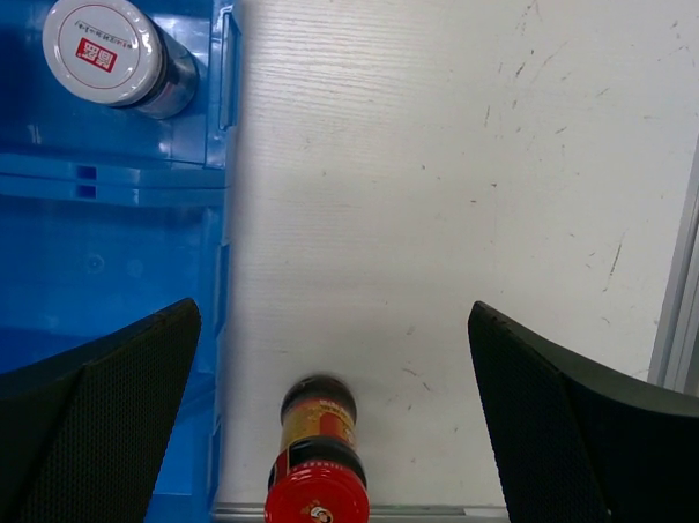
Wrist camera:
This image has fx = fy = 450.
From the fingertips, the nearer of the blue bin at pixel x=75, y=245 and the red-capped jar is the red-capped jar.
